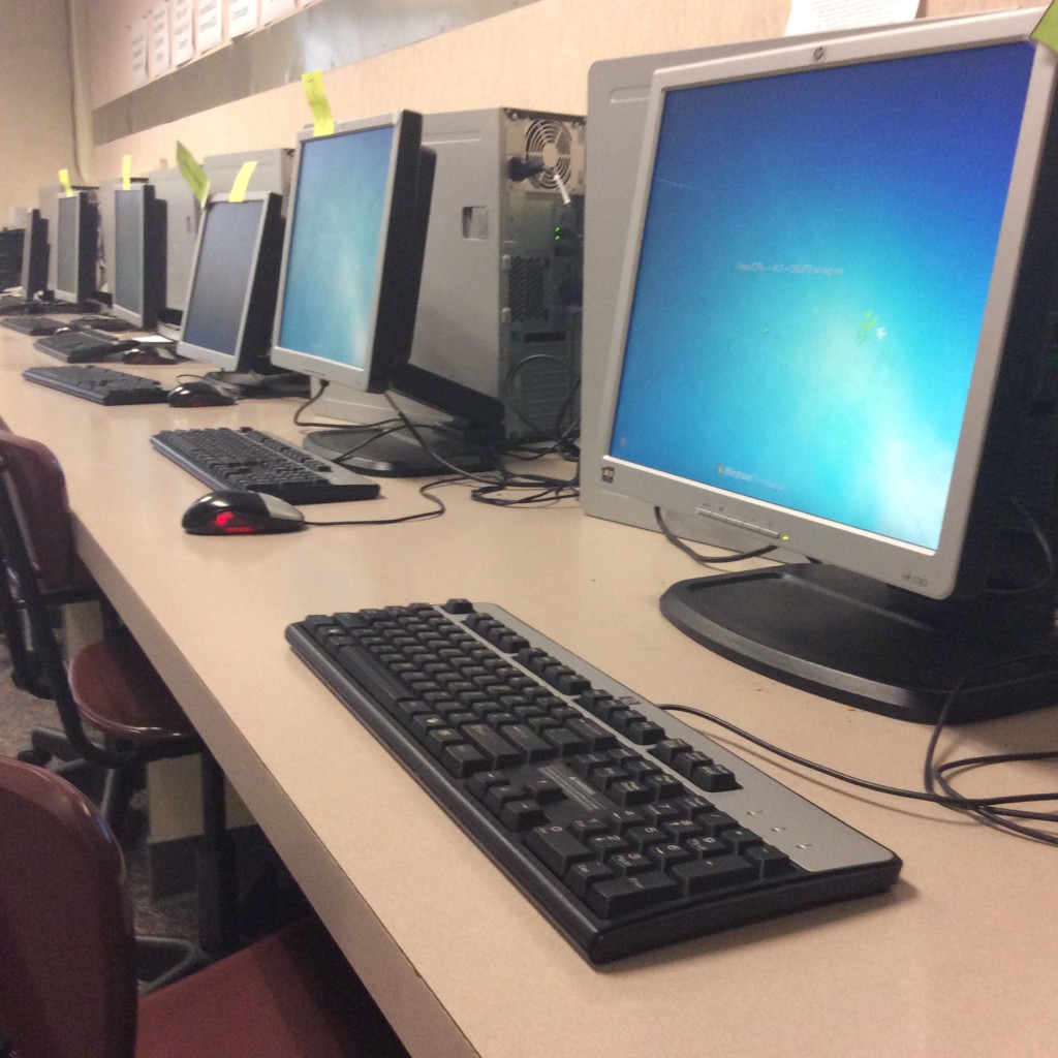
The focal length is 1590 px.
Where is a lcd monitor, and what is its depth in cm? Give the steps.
Location: (367, 289)
Edge pixels: (342, 124), (393, 473)
Size in the image = sqrt((393 - 342)^2 + (473 - 124)^2) = 353 px
Actual size ≈ 40.0 cm
Depth = focal length * actual size / size in the image = 1590 * 40.0 / 353 = 180.2 cm
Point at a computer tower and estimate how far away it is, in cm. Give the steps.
Location: (500, 267)
Edge pixels: (507, 432), (514, 107)
Size in the image = sqrt((514 - 507)^2 + (432 - 107)^2) = 325 px
Actual size ≈ 37.7 cm
Depth = focal length * actual size / size in the image = 1590 * 37.7 / 325 = 184.4 cm
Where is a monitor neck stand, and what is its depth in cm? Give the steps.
Location: (406, 448)
Edge pixels: (305, 446), (501, 419)
Size in the image = sqrt((501 - 305)^2 + (446 - 419)^2) = 198 px
Actual size ≈ 22.8 cm
Depth = focal length * actual size / size in the image = 1590 * 22.8 / 198 = 183.1 cm
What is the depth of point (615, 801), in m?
1.057
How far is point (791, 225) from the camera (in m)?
1.280
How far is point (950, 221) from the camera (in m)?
1.174
